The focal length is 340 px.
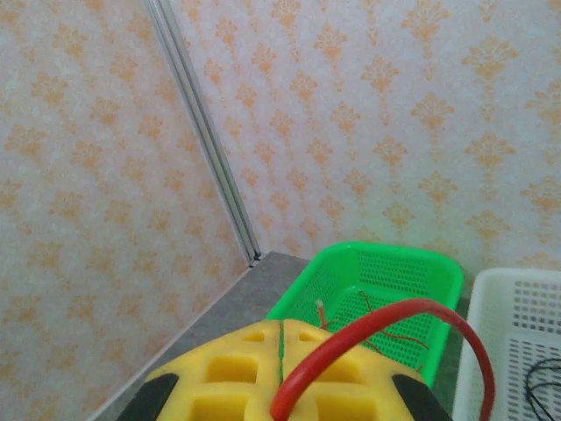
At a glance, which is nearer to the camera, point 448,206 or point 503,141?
point 503,141

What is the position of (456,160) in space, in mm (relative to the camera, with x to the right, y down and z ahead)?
(255, -70, 504)

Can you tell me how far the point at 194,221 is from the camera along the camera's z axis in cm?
82.1

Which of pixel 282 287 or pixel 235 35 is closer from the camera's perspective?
pixel 235 35

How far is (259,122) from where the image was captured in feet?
2.325

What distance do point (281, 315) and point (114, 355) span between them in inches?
15.31

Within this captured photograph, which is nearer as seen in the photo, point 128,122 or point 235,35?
point 235,35

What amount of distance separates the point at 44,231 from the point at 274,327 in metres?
0.651

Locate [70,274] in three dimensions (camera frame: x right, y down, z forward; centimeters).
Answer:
(-39.3, 12.4, 62.5)

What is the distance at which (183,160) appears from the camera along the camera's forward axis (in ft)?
2.560

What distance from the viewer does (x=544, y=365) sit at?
0.471 metres

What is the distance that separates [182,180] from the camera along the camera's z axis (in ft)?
2.571

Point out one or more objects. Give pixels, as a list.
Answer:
- red cable (377, 320)

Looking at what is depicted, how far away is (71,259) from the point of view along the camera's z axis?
62.4 cm

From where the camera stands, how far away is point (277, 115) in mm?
669

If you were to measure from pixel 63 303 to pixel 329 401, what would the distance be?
0.712m

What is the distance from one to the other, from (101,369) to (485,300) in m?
0.714

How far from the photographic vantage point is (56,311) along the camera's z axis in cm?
61.4
